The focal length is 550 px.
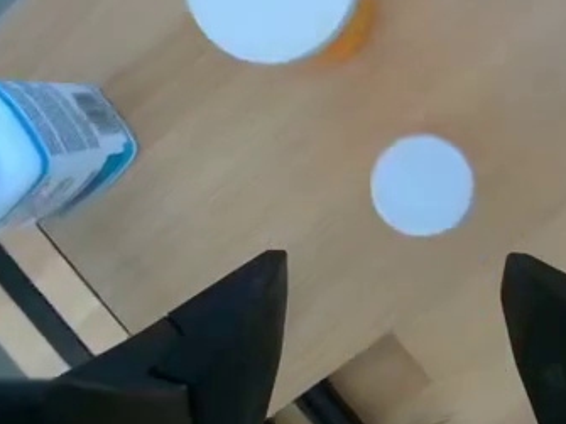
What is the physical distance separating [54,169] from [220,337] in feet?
0.399

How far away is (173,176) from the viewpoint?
21.6 cm

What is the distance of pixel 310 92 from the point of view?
0.643 feet

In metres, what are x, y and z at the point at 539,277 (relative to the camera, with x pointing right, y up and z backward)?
(0.042, -0.011, -0.086)

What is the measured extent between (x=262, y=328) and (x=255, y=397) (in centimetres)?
1.0

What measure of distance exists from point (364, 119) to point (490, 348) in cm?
22.5

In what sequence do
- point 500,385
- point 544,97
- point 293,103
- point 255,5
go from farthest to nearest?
1. point 500,385
2. point 293,103
3. point 544,97
4. point 255,5

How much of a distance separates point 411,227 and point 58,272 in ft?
0.531

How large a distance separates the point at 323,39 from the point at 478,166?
0.087 m

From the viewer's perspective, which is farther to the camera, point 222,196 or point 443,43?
point 222,196

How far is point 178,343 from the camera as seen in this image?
7.0cm

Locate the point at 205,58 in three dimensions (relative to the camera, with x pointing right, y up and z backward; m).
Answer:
(-0.028, 0.056, -0.202)

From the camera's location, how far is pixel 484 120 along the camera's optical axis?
18.3cm

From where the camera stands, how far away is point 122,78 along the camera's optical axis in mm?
211

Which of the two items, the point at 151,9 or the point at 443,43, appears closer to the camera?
the point at 443,43

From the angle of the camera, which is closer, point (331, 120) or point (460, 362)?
point (331, 120)

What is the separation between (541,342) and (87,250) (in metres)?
0.190

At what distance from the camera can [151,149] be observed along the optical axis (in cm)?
21.6

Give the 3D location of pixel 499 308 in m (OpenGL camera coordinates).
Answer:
(0.139, -0.062, -0.341)

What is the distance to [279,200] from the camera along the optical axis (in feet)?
0.683

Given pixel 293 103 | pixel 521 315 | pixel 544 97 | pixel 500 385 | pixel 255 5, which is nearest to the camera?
pixel 521 315

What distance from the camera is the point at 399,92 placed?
0.188m

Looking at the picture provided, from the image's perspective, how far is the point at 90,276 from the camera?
0.235 metres
